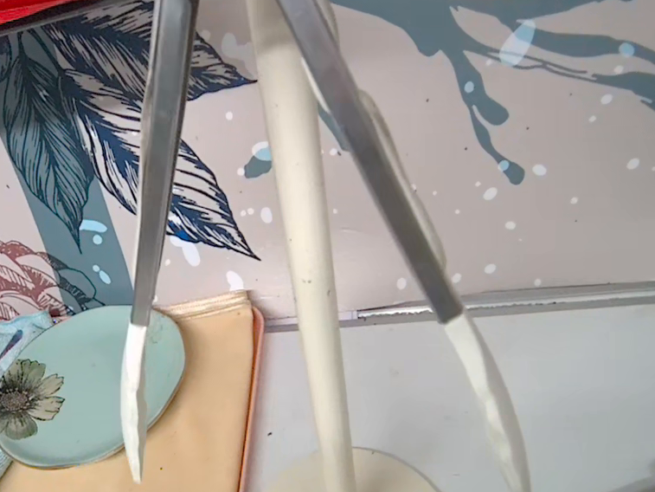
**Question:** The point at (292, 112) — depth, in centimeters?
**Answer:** approx. 22.5 cm

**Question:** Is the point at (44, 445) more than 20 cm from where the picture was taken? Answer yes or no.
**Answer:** yes

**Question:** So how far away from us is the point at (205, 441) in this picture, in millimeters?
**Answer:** approx. 461 mm

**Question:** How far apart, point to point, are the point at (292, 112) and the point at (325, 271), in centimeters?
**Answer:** approx. 6.8 cm

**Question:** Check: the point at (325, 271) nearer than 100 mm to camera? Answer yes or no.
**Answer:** no

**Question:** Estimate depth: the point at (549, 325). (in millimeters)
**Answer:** approx. 554 mm

